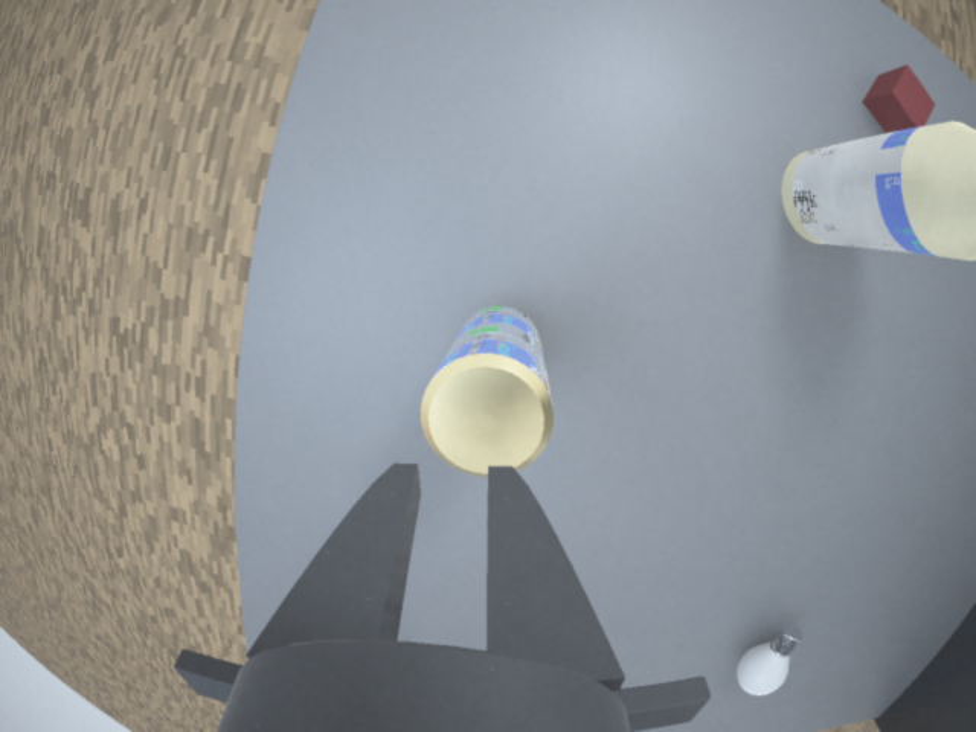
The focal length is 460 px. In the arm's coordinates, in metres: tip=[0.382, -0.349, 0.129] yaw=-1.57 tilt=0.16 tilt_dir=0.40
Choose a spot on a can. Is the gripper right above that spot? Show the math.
Can: at (490, 395)
Going straight down, the gripper lands at: (466, 431)
Error right in the image ≈ 0.009 m
Error up in the image ≈ 0.015 m
Image right, in the arm's axes = (cos(yaw), sin(yaw)) = (cos(-1.57), sin(-1.57)) = (0.001, -1.000)
Image up, in the arm's axes = (-sin(yaw), cos(yaw)) = (1.000, 0.001)
Move = error right * image right + error up * image up = 0.009 * (0.001, -1.000) + 0.015 * (1.000, 0.001) = (0.015, -0.009) m
Goal = tip + move = (0.382, -0.349) + (0.015, -0.009) = (0.397, -0.358) m
Length of the move = sqrt(0.015^2 + (-0.009)^2) = 0.017 m
Lined up (within 0.02 m)? 0.017 < 0.02, so yes
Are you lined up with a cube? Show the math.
Cube: at (898, 101)
Going straight down, the gripper lands at: (466, 431)
Error right in the image ≈ 0.294 m
Error up in the image ≈ 0.207 m
Image right, in the arm's axes = (cos(yaw), sin(yaw)) = (cos(-1.57), sin(-1.57)) = (0.001, -1.000)
Image up, in the arm's axes = (-sin(yaw), cos(yaw)) = (1.000, 0.001)
Move = error right * image right + error up * image up = 0.294 * (0.001, -1.000) + 0.207 * (1.000, 0.001) = (0.207, -0.294) m
Goal = tip + move = (0.382, -0.349) + (0.207, -0.294) = (0.589, -0.643) m
Length of the move = sqrt(0.207^2 + (-0.294)^2) = 0.360 m
Lined up (within 0.02 m)? 0.360 >= 0.02, so no
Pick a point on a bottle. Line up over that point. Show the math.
Bottle: at (889, 192)
Going straight down, the gripper lands at: (466, 431)
Error right in the image ≈ 0.205 m
Error up in the image ≈ 0.117 m
Image right, in the arm's axes = (cos(yaw), sin(yaw)) = (cos(-1.57), sin(-1.57)) = (0.001, -1.000)
Image up, in the arm's axes = (-sin(yaw), cos(yaw)) = (1.000, 0.001)
Move = error right * image right + error up * image up = 0.205 * (0.001, -1.000) + 0.117 * (1.000, 0.001) = (0.117, -0.205) m
Goal = tip + move = (0.382, -0.349) + (0.117, -0.205) = (0.499, -0.554) m
Length of the move = sqrt(0.117^2 + (-0.205)^2) = 0.236 m
Lined up before the move (within 0.02 m)? 0.236 >= 0.02, so no
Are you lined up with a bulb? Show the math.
Bulb: at (767, 662)
Going straight down, the gripper lands at: (466, 431)
Error right in the image ≈ 0.287 m
Error up in the image ≈ -0.297 m
Image right, in the arm's axes = (cos(yaw), sin(yaw)) = (cos(-1.57), sin(-1.57)) = (0.001, -1.000)
Image up, in the arm's axes = (-sin(yaw), cos(yaw)) = (1.000, 0.001)
Move = error right * image right + error up * image up = 0.287 * (0.001, -1.000) + (-0.297) * (1.000, 0.001) = (-0.297, -0.287) m
Goal = tip + move = (0.382, -0.349) + (-0.297, -0.287) = (0.085, -0.636) m
Length of the move = sqrt((-0.297)^2 + (-0.287)^2) = 0.413 m
Lined up (within 0.02 m)? 0.413 >= 0.02, so no
